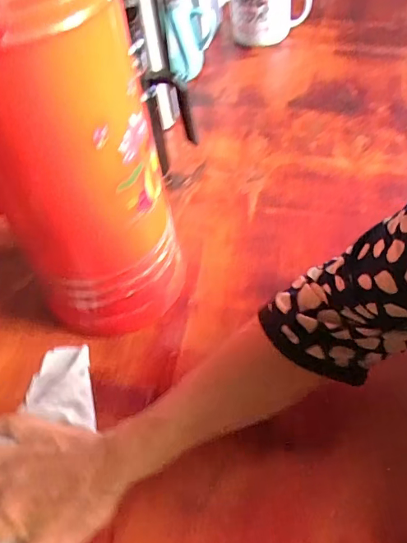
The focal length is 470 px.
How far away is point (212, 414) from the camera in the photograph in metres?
0.320

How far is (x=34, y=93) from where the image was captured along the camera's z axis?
0.268 metres

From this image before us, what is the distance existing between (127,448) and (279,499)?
11.8cm

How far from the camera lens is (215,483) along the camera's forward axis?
34.3 centimetres

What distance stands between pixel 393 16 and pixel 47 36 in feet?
2.521

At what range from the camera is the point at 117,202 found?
0.348 m

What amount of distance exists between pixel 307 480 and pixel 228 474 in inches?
2.27

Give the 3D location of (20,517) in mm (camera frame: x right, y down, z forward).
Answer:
(-121, 162, 313)

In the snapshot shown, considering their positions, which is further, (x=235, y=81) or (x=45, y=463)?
(x=235, y=81)

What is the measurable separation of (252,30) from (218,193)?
33.5 centimetres

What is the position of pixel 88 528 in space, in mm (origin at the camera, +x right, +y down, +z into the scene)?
(-76, 170, 313)

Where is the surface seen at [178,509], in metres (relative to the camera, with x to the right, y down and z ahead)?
(-0.018, 0.170, 0.336)

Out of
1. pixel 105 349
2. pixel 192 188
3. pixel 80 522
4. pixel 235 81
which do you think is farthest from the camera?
pixel 235 81

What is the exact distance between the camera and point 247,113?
0.640 m

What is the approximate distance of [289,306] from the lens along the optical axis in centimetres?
31.4

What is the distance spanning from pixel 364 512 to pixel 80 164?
31.1 centimetres

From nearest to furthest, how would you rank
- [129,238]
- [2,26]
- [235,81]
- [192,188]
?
[2,26]
[129,238]
[192,188]
[235,81]

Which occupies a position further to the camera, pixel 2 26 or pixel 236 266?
pixel 236 266

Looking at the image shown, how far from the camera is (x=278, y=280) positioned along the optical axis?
0.465 metres

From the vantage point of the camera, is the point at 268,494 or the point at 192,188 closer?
the point at 268,494

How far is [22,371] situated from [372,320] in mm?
310

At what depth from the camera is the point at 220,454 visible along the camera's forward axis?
0.351m

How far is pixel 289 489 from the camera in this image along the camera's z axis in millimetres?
339
